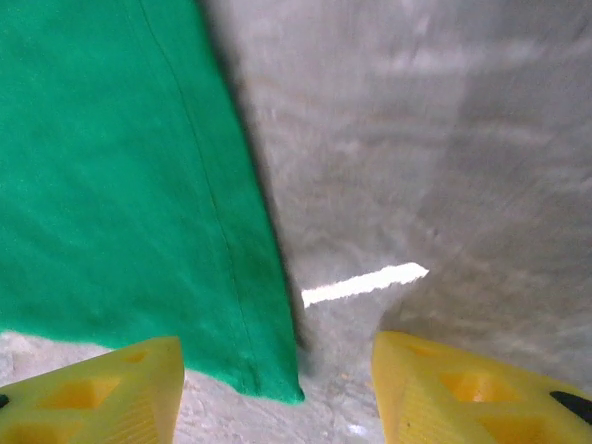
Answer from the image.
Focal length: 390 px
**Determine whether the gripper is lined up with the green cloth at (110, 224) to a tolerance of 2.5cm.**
no

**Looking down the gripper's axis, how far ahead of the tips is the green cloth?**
about 4.1cm

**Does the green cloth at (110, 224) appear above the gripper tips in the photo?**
yes

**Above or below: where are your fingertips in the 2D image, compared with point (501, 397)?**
above

